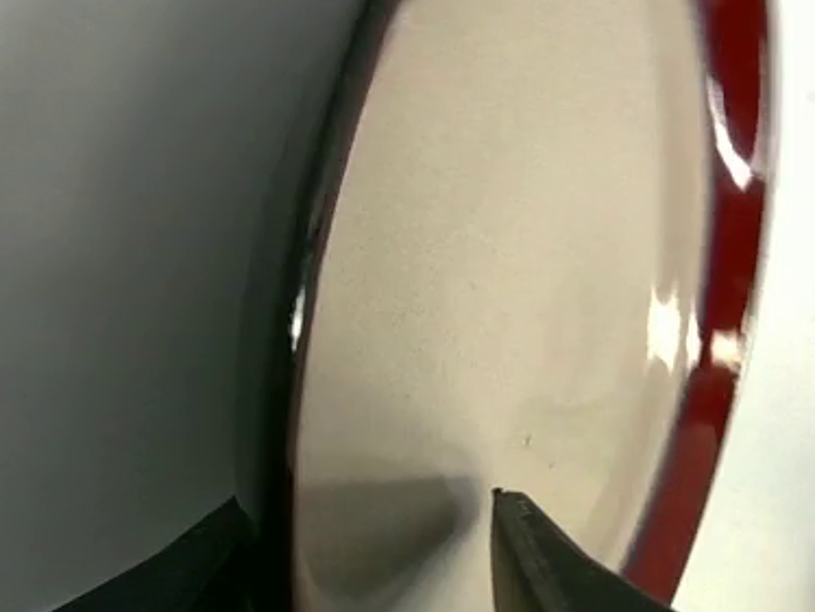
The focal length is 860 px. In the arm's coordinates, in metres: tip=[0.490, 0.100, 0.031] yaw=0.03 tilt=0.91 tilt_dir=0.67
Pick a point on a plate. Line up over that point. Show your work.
Plate: at (524, 292)
Spot straight below the gripper: (382, 507)
Error right in the image ~ 0.042 m
Error up in the image ~ 0.030 m
Image right, in the arm's axes = (cos(yaw), sin(yaw)) = (cos(0.03), sin(0.03)) = (1.000, 0.030)
Image up, in the arm's axes = (-sin(yaw), cos(yaw)) = (-0.030, 1.000)
Move = error right * image right + error up * image up = 0.042 * (1.000, 0.030) + 0.030 * (-0.030, 1.000) = (0.041, 0.031) m
Target = tip + move = (0.490, 0.100) + (0.041, 0.031) = (0.531, 0.131) m
Length of the move = sqrt(0.041**2 + 0.031**2) = 0.051 m
Already lined up (within 0.02 m)? 0.051 >= 0.02, so no
